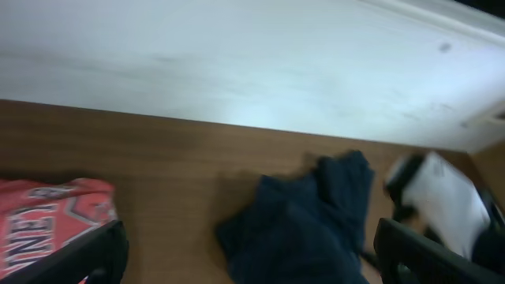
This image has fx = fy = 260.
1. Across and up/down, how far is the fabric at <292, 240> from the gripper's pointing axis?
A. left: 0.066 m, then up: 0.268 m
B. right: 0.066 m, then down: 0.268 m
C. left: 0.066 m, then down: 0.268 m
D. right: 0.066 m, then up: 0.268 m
B.
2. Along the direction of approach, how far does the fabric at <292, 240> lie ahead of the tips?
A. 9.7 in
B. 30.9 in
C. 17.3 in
A.
